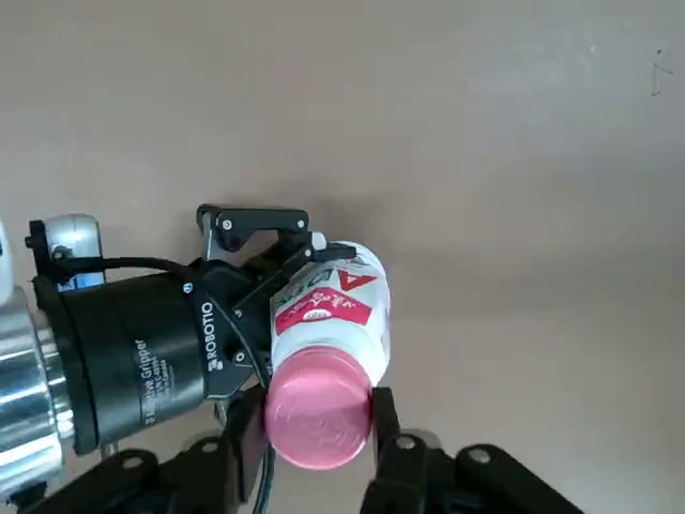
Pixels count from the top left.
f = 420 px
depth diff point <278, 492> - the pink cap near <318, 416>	9.7 inches
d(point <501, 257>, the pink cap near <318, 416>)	9.5 inches
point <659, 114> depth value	12.1 inches
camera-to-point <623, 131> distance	12.2 inches
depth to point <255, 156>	12.8 inches
